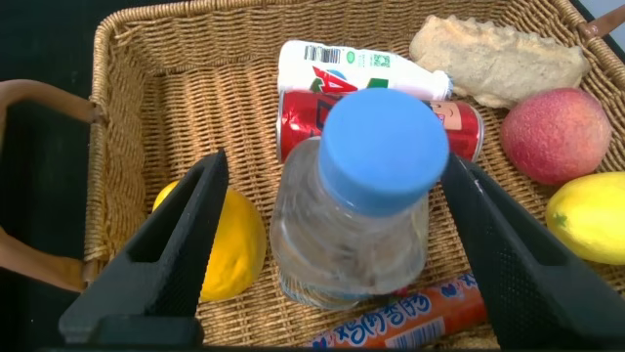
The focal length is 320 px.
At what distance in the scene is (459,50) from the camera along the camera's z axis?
27.2 cm

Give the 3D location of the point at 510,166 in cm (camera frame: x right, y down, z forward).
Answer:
(17.9, -1.1, 28.2)

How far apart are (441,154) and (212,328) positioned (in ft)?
0.661

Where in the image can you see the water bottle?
(352, 235)

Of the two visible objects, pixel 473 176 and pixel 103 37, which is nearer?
pixel 473 176

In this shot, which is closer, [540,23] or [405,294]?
[405,294]

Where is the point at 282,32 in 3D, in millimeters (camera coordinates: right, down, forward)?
(-27, -140, 303)

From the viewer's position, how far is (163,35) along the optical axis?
0.278m

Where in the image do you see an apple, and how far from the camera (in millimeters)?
[556,131], 228 millimeters

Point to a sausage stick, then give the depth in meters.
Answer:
(410, 319), 0.196 meters

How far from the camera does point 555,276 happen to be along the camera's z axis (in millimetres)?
75

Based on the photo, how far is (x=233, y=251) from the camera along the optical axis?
185mm

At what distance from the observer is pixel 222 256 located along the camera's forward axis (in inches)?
7.09

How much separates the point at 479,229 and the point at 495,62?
0.756ft

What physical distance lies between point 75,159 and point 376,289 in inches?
11.02

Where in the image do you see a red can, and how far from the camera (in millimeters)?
[303, 112], 220 millimeters

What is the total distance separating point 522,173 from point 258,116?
24.2 centimetres

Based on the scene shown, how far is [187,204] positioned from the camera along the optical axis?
0.099 m

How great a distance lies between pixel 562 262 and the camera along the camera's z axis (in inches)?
3.19

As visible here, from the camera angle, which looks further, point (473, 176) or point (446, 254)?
point (446, 254)

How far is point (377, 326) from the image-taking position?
0.635 feet
